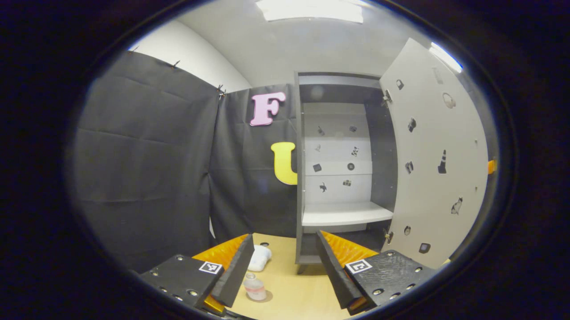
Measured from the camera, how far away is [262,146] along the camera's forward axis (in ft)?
3.285

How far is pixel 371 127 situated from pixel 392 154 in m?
0.269

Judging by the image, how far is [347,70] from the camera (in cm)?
178.0

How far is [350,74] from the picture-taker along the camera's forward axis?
0.441 meters

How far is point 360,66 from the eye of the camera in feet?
5.201

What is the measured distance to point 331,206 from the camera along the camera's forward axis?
0.659 m

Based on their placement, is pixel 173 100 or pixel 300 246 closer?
pixel 300 246

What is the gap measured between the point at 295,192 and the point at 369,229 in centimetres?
53.7

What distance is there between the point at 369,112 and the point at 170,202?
4.374 ft

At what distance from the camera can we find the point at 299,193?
44.3 cm

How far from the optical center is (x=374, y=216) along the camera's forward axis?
1.393ft

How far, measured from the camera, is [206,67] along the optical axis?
1.274 meters

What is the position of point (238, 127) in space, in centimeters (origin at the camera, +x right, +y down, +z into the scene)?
(-36.3, -32.0, 106.2)

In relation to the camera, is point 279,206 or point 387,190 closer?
point 387,190

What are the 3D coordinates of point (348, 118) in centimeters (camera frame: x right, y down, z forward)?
(37.3, -28.9, 72.3)

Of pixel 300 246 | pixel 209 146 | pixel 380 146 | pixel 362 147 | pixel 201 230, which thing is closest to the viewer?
pixel 300 246

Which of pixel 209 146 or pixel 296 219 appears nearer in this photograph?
pixel 296 219

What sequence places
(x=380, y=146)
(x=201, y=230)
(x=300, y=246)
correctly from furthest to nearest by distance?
(x=201, y=230), (x=380, y=146), (x=300, y=246)

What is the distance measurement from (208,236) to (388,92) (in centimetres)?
149.4

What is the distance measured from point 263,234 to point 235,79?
8.640ft

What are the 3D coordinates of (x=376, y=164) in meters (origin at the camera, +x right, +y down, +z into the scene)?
(0.469, 0.009, 0.618)

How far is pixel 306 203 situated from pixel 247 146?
62.4 centimetres

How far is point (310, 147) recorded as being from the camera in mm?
766
